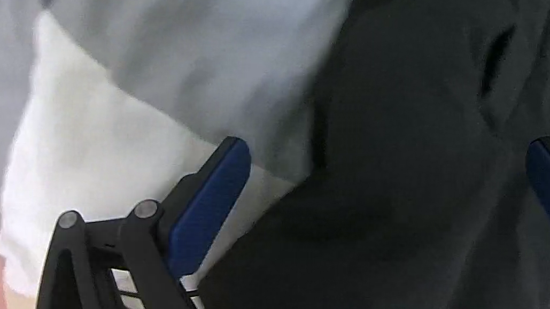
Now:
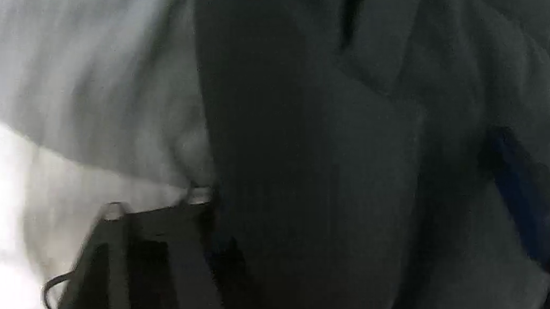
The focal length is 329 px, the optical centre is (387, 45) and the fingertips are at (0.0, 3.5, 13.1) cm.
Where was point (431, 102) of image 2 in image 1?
[521, 144]
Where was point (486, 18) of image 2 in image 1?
out of view
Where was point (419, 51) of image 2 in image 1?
[522, 106]
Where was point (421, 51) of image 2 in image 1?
[524, 107]
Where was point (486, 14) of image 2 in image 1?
out of view
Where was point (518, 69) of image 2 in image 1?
out of view
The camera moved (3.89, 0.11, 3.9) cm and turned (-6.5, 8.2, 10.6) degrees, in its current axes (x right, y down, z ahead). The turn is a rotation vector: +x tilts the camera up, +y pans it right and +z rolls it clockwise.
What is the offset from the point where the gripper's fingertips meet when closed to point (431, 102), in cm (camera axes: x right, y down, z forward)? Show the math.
In image 1: (521, 144)
Lens distortion: too large to triangulate
Depth: about 12.2 cm
Right of the camera = (x - centre x) * depth / focal length = (431 - 387) * 12.2 / 329 = 1.6 cm
Down from the camera = (y - centre y) * depth / focal length = (102 - 45) * 12.2 / 329 = 2.1 cm
Offset = (right, down, depth) - fingertips = (1.6, 2.1, 12.2) - (0.0, 3.5, 13.1) = (1.6, -1.4, -0.9) cm
Between the fingers? maybe
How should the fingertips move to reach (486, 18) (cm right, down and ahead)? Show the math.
In image 1: out of view, so can't triangulate
Depth: about 13.9 cm
Right of the camera = (x - centre x) * depth / focal length = (486 - 387) * 13.9 / 329 = 4.2 cm
Down from the camera = (y - centre y) * depth / focal length = (18 - 45) * 13.9 / 329 = -1.1 cm
Offset = (right, down, depth) - fingertips = (4.2, -1.1, 13.9) - (0.0, 3.5, 13.1) = (4.2, -4.6, 0.8) cm
Between the fingers? no
